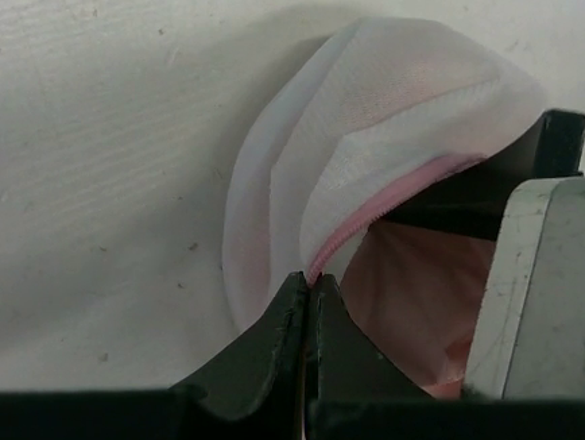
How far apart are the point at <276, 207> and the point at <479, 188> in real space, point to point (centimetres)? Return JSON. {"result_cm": 7.3}
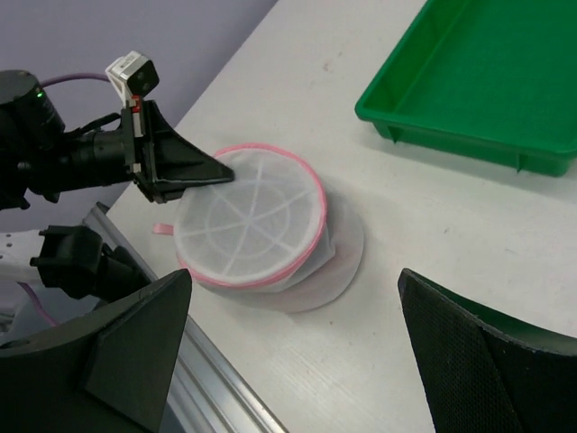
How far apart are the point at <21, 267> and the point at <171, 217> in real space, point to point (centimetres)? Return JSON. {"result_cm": 23.6}
